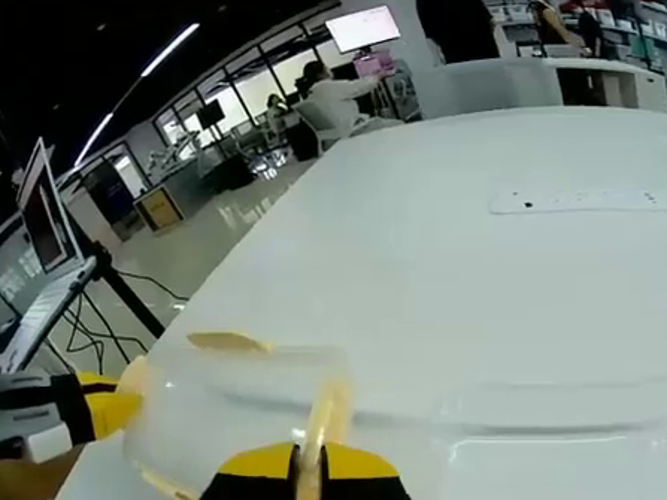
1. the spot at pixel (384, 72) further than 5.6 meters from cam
No
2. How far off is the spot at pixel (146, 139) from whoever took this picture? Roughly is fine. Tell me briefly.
About 5.0 meters from the camera.
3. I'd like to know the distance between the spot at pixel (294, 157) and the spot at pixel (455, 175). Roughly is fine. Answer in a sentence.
The distance is about 4.1 meters.
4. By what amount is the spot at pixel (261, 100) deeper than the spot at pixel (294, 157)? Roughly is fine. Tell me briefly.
Roughly 0.8 meters farther from the camera.
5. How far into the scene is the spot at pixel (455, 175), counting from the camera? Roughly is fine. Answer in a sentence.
It's about 0.5 meters away.
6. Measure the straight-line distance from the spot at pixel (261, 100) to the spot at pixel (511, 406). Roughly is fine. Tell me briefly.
Somewhere around 5.9 meters.
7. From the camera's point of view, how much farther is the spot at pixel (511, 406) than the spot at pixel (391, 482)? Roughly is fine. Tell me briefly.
0.1 meters.
